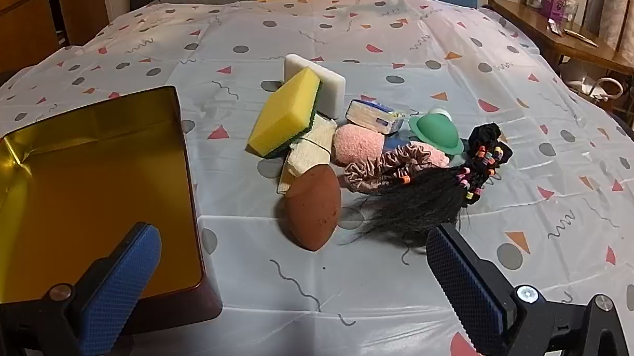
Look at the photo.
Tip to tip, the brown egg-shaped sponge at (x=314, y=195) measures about 72 mm.
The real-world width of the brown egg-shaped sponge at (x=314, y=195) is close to 45 mm.
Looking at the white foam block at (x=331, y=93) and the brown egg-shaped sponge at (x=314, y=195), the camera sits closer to the brown egg-shaped sponge.
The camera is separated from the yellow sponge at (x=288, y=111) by 321 mm.
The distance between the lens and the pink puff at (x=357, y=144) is 328 mm.
